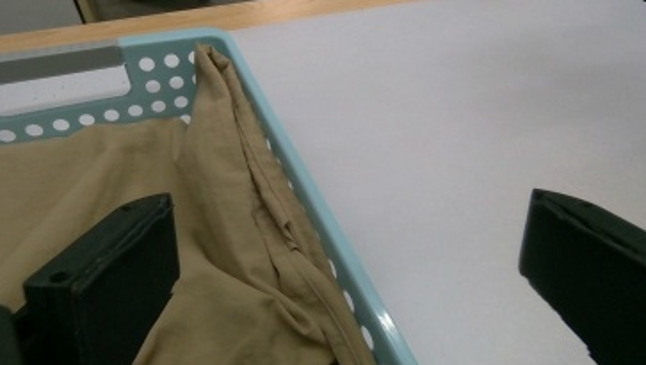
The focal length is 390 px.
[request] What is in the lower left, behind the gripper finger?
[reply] It is a rumpled brown cloth.
[request] what's the real distance the spot at 463,227 to the cloth at 225,266
Use cm. Use a full sentence.
[reply] The straight-line distance between the spot at 463,227 and the cloth at 225,266 is 17.5 cm.
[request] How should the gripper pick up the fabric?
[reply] Pinch a raised fold
[request] how about the cloth at 225,266, is it farther than 12 cm from the camera
Answer yes or no.
[reply] Yes.
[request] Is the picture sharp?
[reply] No, it is slightly soft and grainy.
[request] Compute the depth of the spot at 171,342 in camera coordinates. Use cm. Use a full sentence.
[reply] Relative to the camera, the spot at 171,342 sits at a depth of 13.2 cm.
